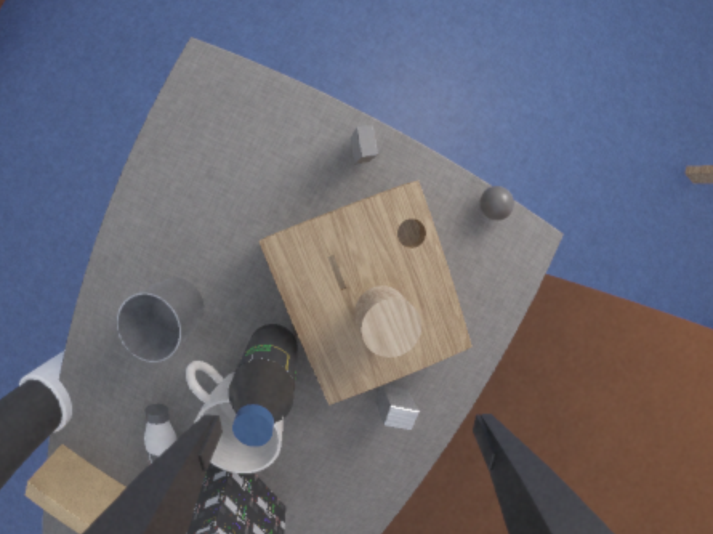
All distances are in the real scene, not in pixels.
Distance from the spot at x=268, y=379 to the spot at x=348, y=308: 111 millimeters
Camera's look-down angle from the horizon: 79 degrees
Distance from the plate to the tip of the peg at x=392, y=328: 55 millimeters
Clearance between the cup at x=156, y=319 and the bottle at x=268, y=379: 59 millimeters
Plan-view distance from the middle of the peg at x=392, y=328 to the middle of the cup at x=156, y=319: 225 millimeters
